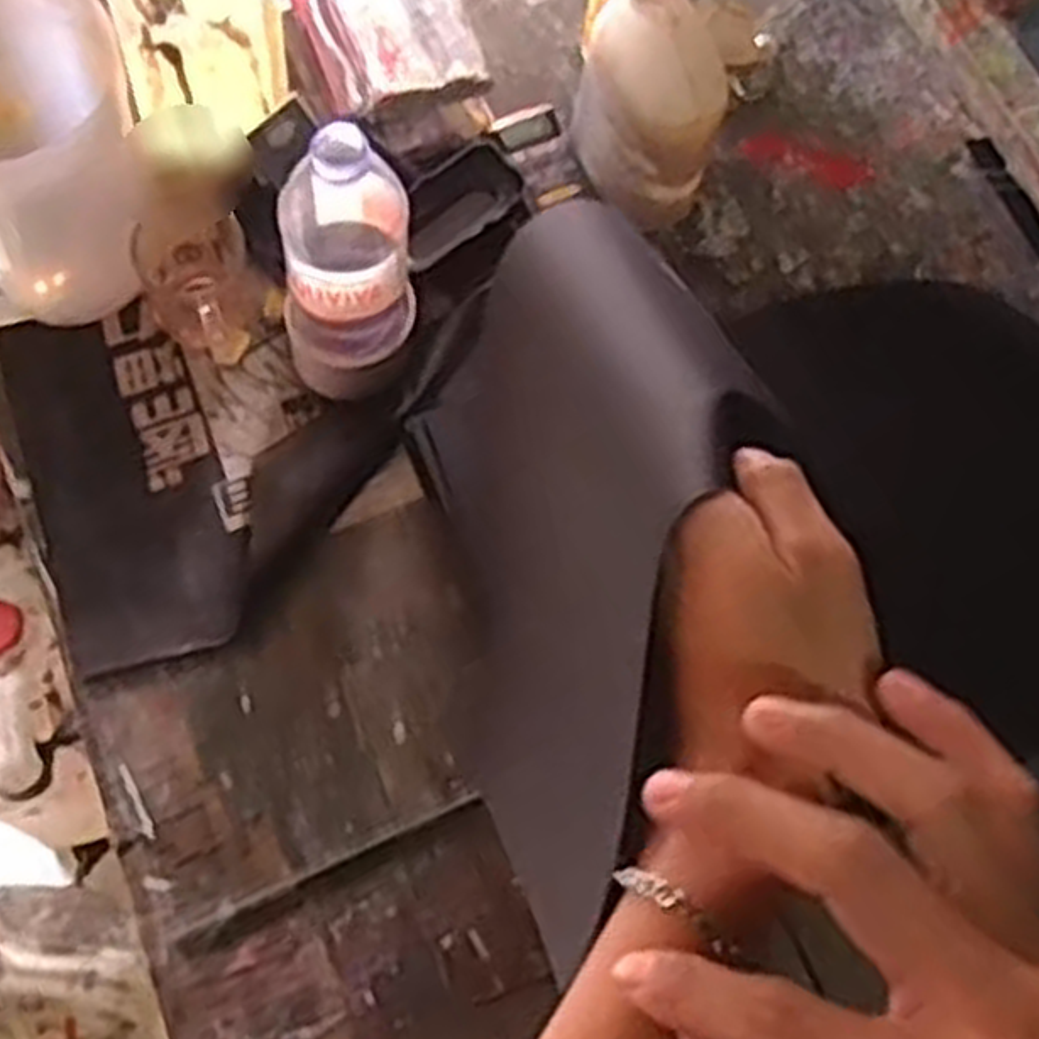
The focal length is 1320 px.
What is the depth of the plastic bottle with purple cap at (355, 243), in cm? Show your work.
Edge pixels: (337, 120), (357, 399)
Actual size ≈ 16.3 cm
Apparent size = √((357 - 337)² + (399 - 120)²) = 280 px
Distance from the camera = focal length · actual size / apparent size = 1320 · 16.3 / 280 = 76.8 cm
